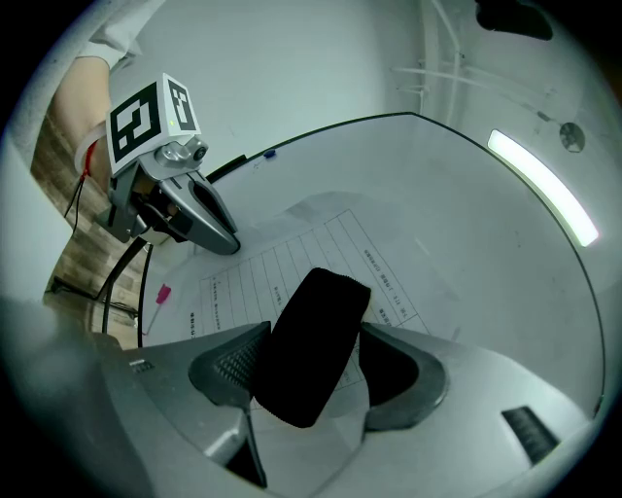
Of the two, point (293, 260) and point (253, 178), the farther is point (253, 178).
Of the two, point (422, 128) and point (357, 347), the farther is point (422, 128).
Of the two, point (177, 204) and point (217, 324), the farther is point (217, 324).
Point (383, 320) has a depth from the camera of 109mm.
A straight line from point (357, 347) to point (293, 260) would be 101mm long.
